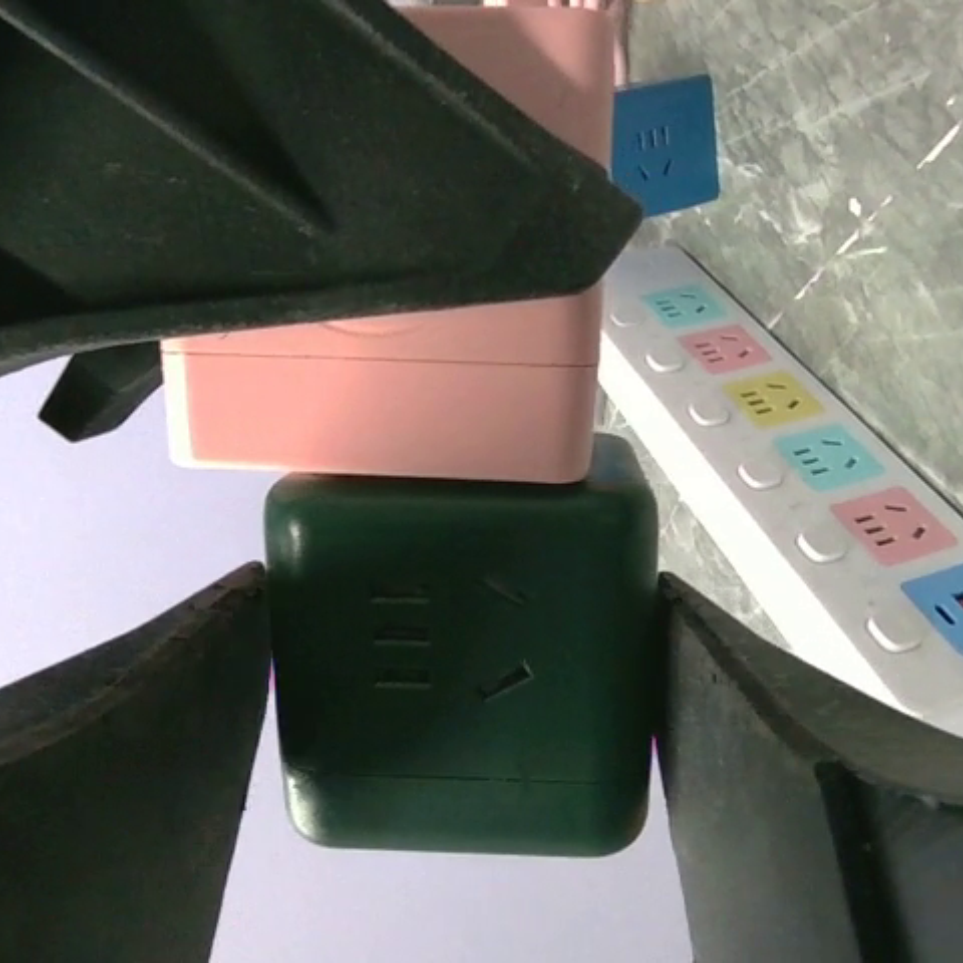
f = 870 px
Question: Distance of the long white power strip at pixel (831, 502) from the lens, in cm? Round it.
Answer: roughly 33 centimeters

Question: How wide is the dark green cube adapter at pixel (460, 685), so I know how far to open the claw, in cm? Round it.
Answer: roughly 6 centimeters

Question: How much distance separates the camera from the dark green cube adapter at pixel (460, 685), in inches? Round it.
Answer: roughly 5 inches

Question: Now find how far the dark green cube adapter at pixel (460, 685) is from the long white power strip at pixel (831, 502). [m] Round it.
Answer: roughly 0.25 meters

